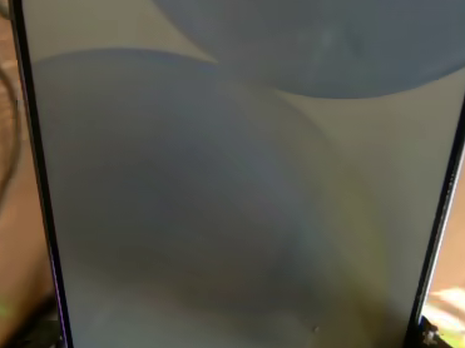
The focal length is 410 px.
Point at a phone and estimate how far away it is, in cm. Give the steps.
Pixel: (250, 105)
Edge pixels: (43, 205), (448, 205)
Span in the image = 448 - 43 = 405 px
Actual span ≈ 7.6 cm
Depth = focal length × actual span / span in the image = 410 × 7.6 / 405 = 7.7 cm
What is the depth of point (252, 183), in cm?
7.6
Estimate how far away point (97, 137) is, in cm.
7.4
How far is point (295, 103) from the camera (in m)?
0.070
